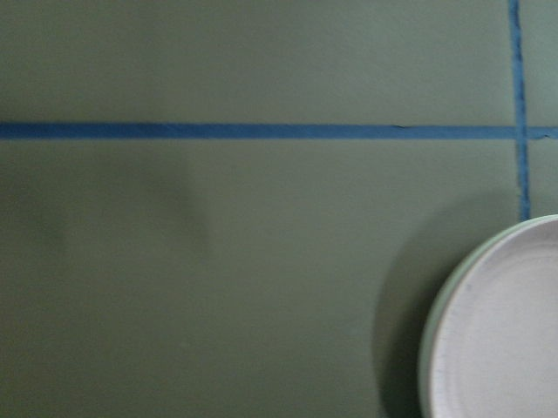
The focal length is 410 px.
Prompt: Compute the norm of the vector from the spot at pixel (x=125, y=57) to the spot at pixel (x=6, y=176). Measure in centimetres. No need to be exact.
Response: 10

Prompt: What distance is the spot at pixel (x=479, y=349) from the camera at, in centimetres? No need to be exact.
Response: 30

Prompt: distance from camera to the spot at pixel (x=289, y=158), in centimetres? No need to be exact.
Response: 28

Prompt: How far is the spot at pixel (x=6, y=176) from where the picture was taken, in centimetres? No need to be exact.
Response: 25

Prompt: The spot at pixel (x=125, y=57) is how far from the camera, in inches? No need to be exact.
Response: 10

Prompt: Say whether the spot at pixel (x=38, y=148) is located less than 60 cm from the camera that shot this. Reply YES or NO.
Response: YES

